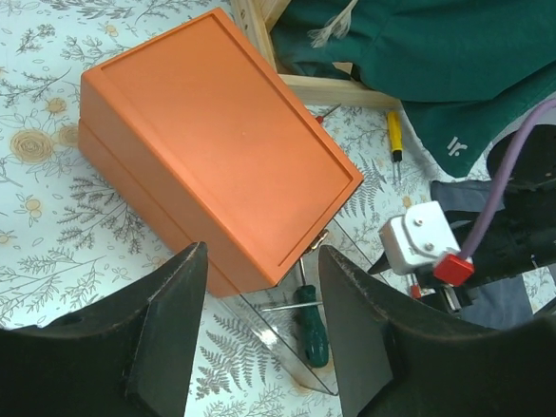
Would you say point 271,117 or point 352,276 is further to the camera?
point 271,117

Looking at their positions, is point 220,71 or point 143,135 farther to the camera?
point 220,71

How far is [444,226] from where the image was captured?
274mm

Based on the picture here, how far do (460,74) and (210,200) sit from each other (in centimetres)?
39.7

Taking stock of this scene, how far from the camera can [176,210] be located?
0.336 m

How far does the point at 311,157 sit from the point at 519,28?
0.300m

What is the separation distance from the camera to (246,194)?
32.6 centimetres

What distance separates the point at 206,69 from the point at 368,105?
15.22 inches

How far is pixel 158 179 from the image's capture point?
31.8 centimetres

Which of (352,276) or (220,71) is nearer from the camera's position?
(352,276)

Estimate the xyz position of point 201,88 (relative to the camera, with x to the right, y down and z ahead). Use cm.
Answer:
(-7.0, -10.8, 33.3)

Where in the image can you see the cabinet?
(216, 137)

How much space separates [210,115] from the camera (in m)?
0.331

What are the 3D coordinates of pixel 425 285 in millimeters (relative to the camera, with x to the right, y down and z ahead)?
(116, 61, 297)

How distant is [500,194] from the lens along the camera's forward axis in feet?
0.843

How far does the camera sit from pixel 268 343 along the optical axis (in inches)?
17.07

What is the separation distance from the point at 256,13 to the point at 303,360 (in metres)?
0.472

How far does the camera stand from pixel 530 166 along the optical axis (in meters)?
0.260
